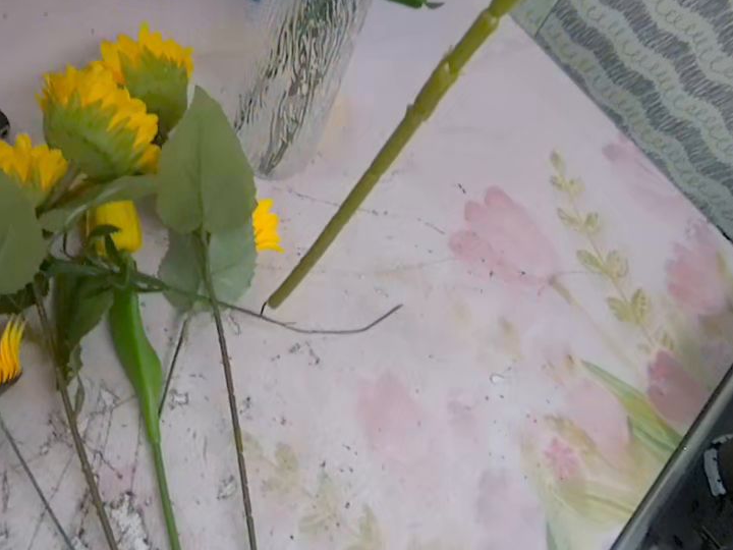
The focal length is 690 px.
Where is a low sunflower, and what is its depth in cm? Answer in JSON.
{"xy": [100, 125], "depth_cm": 42.3}
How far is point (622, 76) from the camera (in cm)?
80.9
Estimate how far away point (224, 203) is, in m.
0.471
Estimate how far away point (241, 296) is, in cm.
50.1
